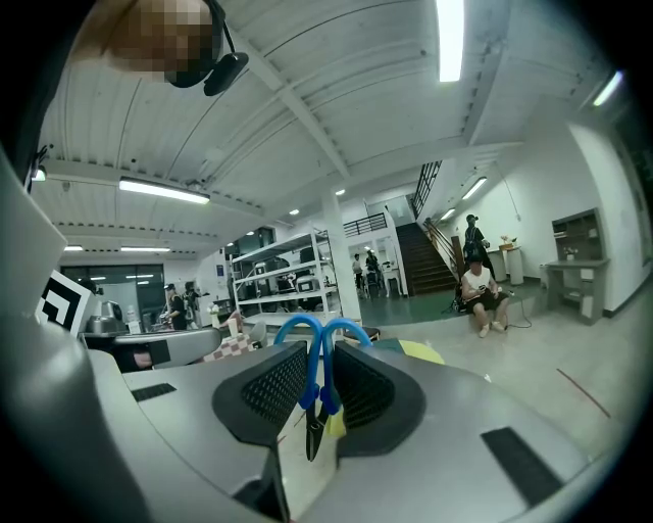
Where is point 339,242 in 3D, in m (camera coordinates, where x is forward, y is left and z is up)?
(2.313, -0.234, 0.327)

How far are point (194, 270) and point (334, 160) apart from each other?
4907 millimetres

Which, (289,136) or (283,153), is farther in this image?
(283,153)

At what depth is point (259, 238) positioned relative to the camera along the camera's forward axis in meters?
5.190

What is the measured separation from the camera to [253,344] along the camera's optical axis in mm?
1462

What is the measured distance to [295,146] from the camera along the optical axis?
1623mm

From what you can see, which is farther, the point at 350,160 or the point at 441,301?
the point at 441,301

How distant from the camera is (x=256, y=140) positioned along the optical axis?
4.456ft

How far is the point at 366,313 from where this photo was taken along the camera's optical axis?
292.9cm

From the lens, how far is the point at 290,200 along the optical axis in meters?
2.661

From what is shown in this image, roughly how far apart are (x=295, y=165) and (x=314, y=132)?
29.07 inches

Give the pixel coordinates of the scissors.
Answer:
(318, 381)

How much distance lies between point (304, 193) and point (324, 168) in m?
0.578

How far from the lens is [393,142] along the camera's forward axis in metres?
1.710

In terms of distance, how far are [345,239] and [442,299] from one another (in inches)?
88.69

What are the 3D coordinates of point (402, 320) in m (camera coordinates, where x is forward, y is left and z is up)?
(2.153, -1.218, -0.869)

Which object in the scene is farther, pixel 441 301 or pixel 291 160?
pixel 441 301

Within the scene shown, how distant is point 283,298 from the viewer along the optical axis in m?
2.171
